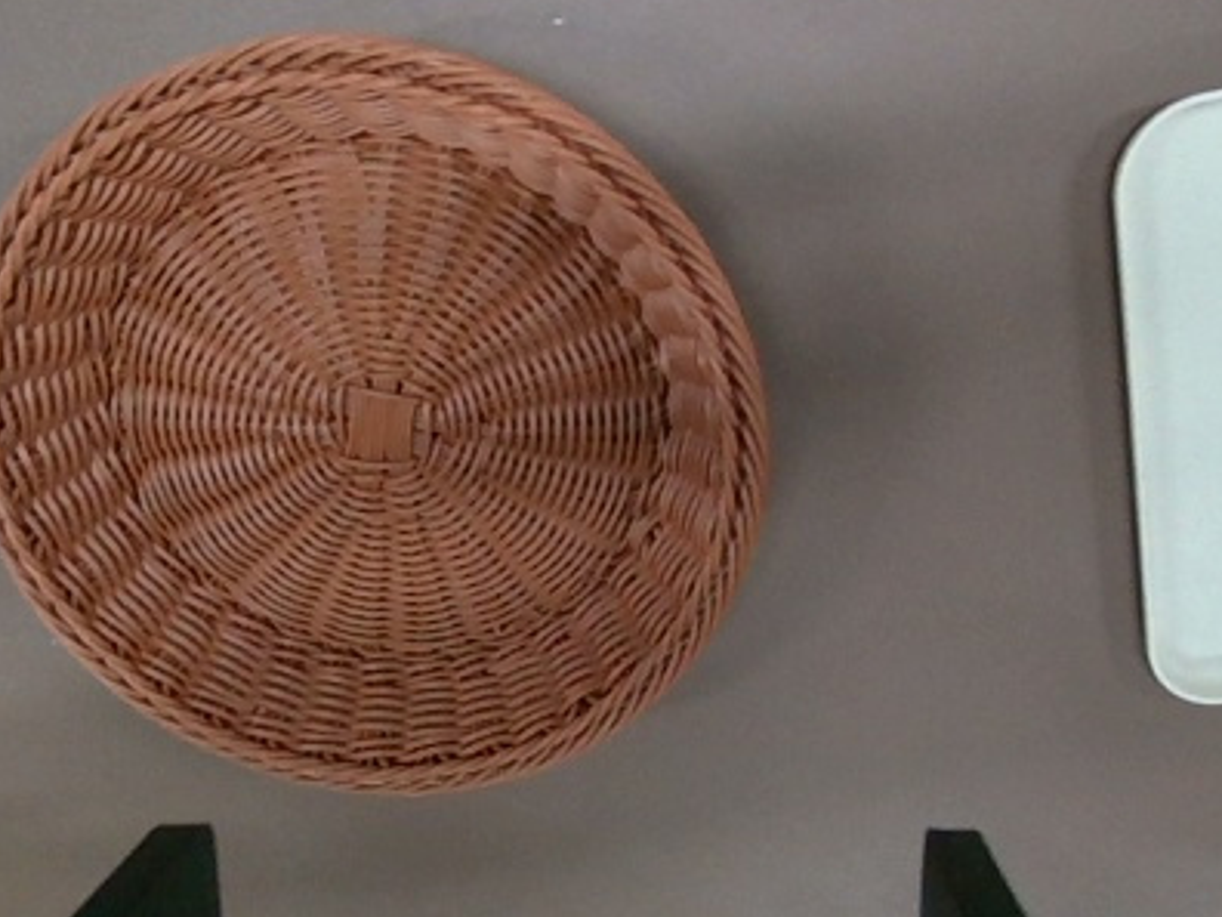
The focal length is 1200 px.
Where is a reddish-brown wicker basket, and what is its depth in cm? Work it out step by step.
Pixel: (362, 387)
Opposite edges: (75, 125), (649, 699)
Size in the image = sqrt((649 - 75)^2 + (699 - 125)^2) = 812 px
True size: about 28.9 cm
Distance = focal length * true size / size in the image = 1200 * 28.9 / 812 = 42.7 cm
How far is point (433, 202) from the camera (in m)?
0.440
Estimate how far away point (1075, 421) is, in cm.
49.2
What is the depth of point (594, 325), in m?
0.458
